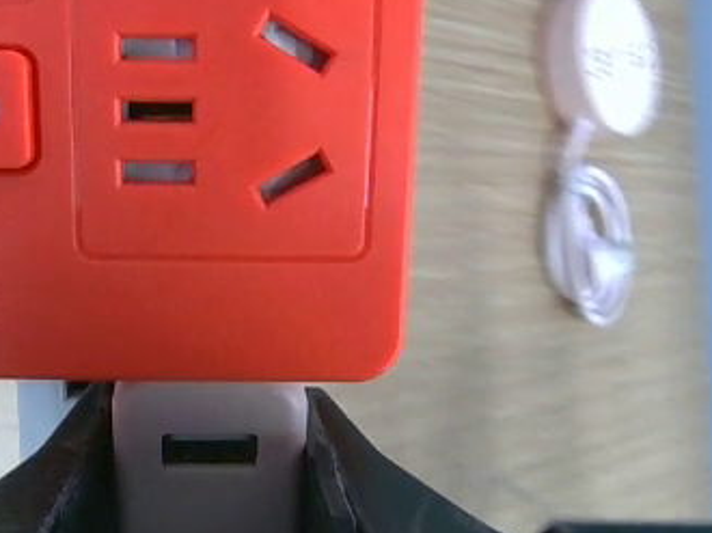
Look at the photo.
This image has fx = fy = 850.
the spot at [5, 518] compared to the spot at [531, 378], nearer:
The spot at [5, 518]
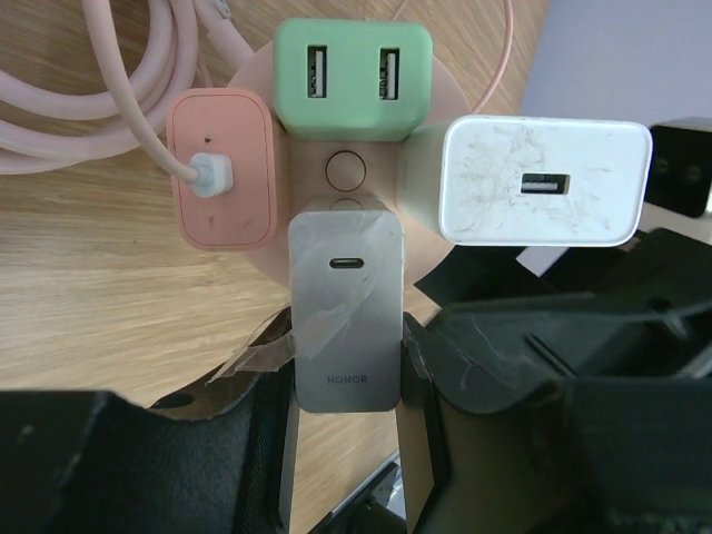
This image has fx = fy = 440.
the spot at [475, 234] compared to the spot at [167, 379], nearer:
The spot at [475, 234]
